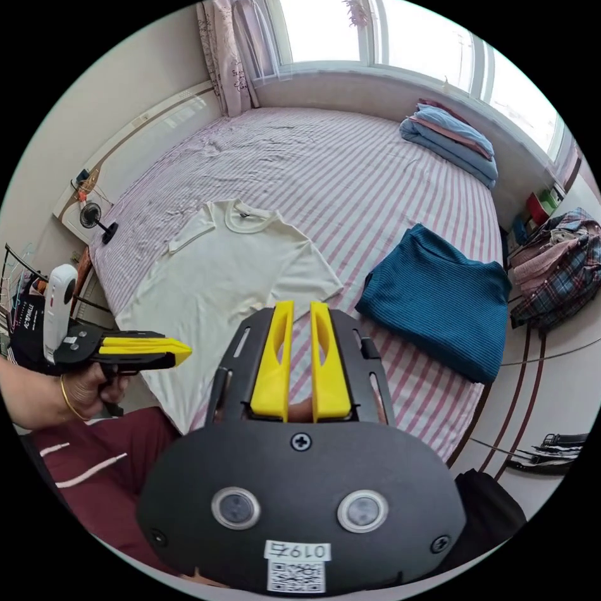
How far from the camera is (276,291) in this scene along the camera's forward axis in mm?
507

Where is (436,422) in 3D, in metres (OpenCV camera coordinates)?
(0.345, 0.307, 0.303)

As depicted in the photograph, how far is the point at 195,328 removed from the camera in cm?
50.6

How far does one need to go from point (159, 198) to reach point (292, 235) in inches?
44.40

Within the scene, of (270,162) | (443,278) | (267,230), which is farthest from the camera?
(270,162)

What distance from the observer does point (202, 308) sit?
527 millimetres

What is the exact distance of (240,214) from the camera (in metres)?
0.642

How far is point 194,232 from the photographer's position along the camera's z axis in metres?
0.653

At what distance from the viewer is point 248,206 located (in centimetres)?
65.8

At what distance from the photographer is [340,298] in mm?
475

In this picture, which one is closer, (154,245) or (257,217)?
(257,217)

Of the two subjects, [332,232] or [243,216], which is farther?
[243,216]

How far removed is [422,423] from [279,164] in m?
1.167

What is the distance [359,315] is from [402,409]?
0.268 meters

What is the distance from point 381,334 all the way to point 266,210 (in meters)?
0.600

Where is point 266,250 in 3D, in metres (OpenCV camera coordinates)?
(-0.111, -0.165, 0.565)

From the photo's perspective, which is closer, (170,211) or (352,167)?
(352,167)

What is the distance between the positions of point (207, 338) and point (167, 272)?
1.199ft

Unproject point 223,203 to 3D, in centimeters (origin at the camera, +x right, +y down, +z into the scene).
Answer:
(-34.1, -43.1, 68.0)

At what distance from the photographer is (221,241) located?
2.009 ft

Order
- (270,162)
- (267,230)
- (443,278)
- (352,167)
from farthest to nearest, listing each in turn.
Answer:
1. (270,162)
2. (352,167)
3. (267,230)
4. (443,278)

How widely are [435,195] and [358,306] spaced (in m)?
0.682

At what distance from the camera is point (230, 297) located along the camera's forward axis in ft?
1.716
